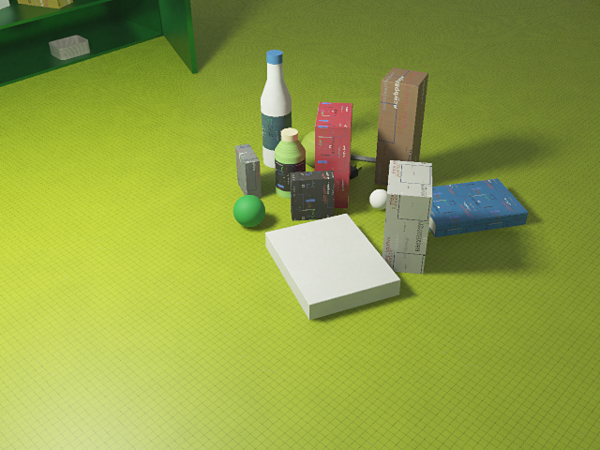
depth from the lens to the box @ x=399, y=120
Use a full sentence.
The camera's distance to the box @ x=399, y=120 comes out to 119.8 cm.

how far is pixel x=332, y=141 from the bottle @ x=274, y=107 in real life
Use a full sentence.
The distance of the bottle @ x=274, y=107 from pixel x=332, y=141 is about 18.0 cm.

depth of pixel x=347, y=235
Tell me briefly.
The range from the camera to pixel x=347, y=235 is 110.4 cm.

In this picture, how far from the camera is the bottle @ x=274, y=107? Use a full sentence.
The z-distance from the camera to the bottle @ x=274, y=107 is 127.0 cm.

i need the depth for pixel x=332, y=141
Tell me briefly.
The camera's distance to pixel x=332, y=141 comes out to 114.8 cm.

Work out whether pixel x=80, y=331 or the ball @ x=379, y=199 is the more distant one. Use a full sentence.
Of pixel x=80, y=331 and the ball @ x=379, y=199, the more distant from the viewpoint is the ball @ x=379, y=199.

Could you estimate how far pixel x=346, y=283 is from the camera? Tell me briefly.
Pixel x=346, y=283 lies at roughly 100.5 cm from the camera.

